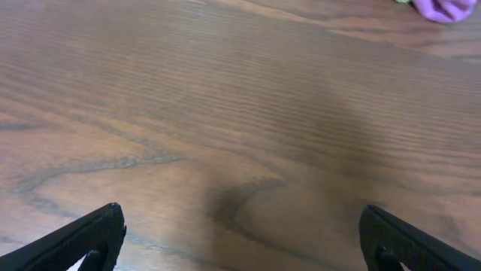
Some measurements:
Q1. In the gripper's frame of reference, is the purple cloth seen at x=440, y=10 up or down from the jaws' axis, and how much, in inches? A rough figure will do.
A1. up by 3 in

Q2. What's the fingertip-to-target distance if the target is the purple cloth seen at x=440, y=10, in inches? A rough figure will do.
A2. ~14 in

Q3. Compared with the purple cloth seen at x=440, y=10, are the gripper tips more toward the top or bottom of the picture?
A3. bottom

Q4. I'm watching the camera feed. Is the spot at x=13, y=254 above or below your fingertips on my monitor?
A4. below

